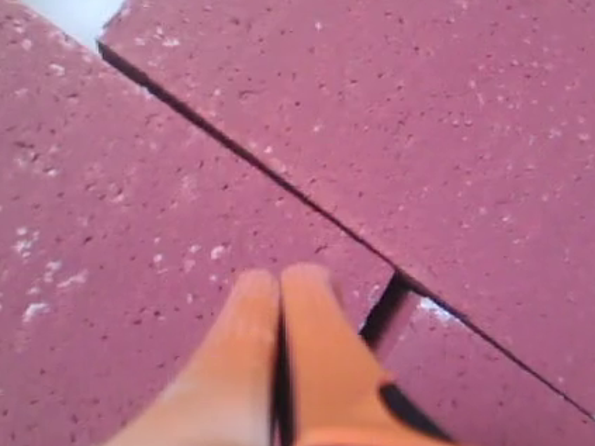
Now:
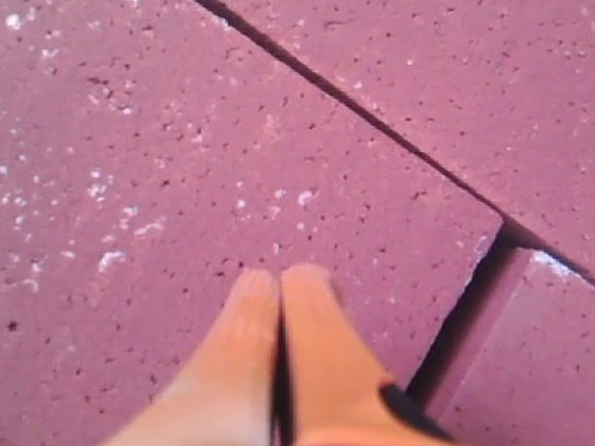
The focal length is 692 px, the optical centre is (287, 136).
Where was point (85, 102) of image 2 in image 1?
[11, 164]
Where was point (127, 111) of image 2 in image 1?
[52, 173]
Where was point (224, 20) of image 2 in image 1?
[145, 88]
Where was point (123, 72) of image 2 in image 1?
[48, 137]
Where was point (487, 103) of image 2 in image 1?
[383, 166]
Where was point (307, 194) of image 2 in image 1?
[219, 249]
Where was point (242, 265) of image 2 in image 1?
[158, 313]
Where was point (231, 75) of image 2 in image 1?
[151, 139]
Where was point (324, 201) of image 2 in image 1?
[235, 255]
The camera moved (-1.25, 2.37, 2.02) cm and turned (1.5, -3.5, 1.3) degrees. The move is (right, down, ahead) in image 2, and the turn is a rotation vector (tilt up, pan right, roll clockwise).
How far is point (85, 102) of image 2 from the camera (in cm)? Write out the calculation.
In image 1: (11, 164)
Lens distortion: small
Without the rotation = (11, 164) rotated by (-1.5, 3.5, -1.3) degrees = (59, 187)
Parallax in y = 187 - 102 = 85 px
Pixels from centre = 187 - 136 = 51 px
Depth = (focal length * move down - pixels from centre * move ahead) / parallax = (692 * 2.37 - 51 * 2.02) / 85 = (1640.04 - 103.02) / 85 = 1537.02 / 85 = 18.1 cm
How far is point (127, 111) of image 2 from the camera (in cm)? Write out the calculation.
In image 1: (52, 173)
Lens distortion: small
Without the rotation = (52, 173) rotated by (-1.5, 3.5, -1.3) degrees = (99, 195)
Parallax in y = 195 - 111 = 84 px
Pixels from centre = 195 - 136 = 59 px
Depth = (focal length * move down - pixels from centre * move ahead) / parallax = (692 * 2.37 - 59 * 2.02) / 84 = (1640.04 - 119.18) / 84 = 1520.86 / 84 = 18.1 cm
